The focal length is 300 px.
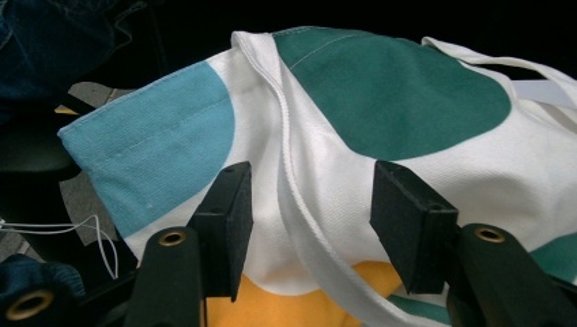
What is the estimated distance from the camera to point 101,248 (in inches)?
14.00

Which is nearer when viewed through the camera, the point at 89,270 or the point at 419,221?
the point at 419,221

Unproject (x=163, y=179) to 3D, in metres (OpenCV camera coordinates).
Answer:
(-0.065, 0.008, 0.154)

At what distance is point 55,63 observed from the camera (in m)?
0.283

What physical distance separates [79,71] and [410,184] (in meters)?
0.348

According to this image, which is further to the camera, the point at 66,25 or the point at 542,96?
the point at 542,96

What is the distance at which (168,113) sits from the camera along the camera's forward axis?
0.516 ft

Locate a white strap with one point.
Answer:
(293,184)

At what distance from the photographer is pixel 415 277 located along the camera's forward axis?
0.248 feet

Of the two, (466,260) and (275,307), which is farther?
(275,307)

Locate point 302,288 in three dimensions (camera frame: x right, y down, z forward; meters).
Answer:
(0.009, 0.072, 0.171)

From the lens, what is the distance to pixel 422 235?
7.1cm

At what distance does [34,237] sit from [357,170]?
0.382 metres

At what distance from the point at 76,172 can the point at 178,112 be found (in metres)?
0.206

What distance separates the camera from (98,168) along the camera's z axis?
14.6cm

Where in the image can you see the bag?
(395, 102)

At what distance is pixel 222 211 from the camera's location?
0.073 m

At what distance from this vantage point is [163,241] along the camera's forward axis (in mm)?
67

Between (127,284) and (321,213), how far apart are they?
9.0cm
